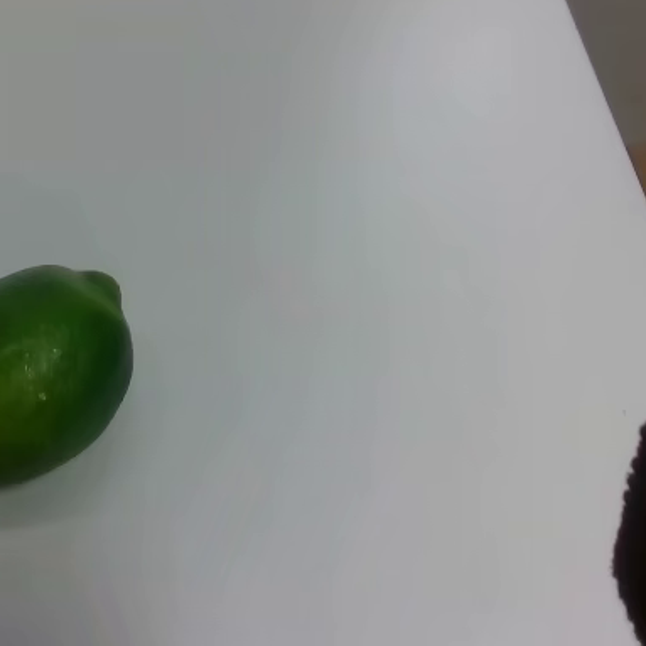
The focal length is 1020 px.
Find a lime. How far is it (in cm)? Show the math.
Position in the image: (19, 373)
Edge pixels: (16, 274), (16, 483)
Apparent span = 483 − 274 = 209 px
True span ≈ 7.3 cm
Distance from the camera = focal length × true span ÷ apparent span = 1020 × 7.3 ÷ 209 = 35.6 cm
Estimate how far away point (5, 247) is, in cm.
43.4
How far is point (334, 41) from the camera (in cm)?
50.0
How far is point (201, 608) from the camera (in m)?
0.355
